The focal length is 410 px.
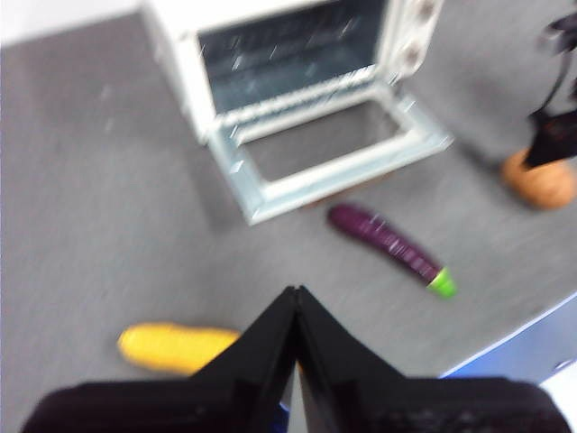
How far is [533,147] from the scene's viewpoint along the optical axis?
0.483 m

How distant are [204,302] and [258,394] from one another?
423mm

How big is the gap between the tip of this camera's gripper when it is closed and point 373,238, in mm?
381

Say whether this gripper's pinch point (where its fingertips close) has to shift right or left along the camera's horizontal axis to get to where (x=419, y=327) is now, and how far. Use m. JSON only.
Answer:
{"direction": "right", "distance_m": 0.140}

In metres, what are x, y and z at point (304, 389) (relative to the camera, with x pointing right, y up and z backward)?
(0.003, -0.049, -0.117)

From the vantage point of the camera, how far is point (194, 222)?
0.531m

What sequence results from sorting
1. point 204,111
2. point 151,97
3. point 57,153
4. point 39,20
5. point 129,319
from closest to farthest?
1. point 129,319
2. point 204,111
3. point 57,153
4. point 151,97
5. point 39,20

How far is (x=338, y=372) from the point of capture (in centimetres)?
8.0

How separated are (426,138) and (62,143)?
1.670 feet

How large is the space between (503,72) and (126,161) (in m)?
0.609

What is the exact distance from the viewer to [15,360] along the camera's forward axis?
44.3 centimetres

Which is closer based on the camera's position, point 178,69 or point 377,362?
point 377,362

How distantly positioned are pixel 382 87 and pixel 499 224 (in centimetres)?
25.8

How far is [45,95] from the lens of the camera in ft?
2.082

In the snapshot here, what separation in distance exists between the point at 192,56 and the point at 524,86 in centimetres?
52.9

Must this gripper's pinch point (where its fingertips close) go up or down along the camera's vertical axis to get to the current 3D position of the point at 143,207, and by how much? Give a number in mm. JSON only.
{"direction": "up", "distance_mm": 43}

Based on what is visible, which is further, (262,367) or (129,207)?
(129,207)

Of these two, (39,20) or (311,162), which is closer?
(311,162)

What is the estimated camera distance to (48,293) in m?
0.480

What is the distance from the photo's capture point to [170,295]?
48.1cm

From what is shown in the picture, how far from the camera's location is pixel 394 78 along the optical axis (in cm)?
63.7

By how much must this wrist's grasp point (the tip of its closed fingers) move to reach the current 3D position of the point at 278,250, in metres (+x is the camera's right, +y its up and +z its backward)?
(-0.022, -0.012, -0.389)

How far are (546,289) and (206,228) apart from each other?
1.389 feet

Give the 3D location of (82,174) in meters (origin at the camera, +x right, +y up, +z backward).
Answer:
(-0.291, 0.058, -0.564)

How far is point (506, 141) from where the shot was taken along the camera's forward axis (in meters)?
0.607

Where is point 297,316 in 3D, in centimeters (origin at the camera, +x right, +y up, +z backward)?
(0.1, -2.6, -10.8)

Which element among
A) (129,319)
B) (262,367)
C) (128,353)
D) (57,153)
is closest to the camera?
(262,367)
